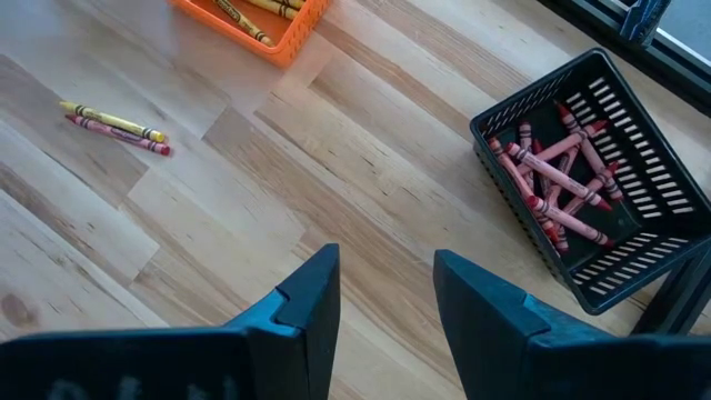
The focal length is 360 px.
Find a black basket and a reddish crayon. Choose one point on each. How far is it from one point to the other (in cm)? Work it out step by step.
Black basket: at (658, 223), depth ≈ 27.6 cm
Reddish crayon: at (539, 206), depth ≈ 26.2 cm
Gap in the image plane ≈ 10.1 cm
Depth gap = 27.6 − 26.2 = 1.4 cm
Straight-line distance = √(gap in the image plane² + depth gap²) = √(10.1² + 1.4²) = 10.2 cm
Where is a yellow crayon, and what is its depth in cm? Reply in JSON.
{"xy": [74, 109], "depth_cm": 30.0}
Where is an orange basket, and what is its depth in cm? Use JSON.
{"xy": [274, 22], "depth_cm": 31.0}
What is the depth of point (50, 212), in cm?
29.5
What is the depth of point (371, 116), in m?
0.304
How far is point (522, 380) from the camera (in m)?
0.061
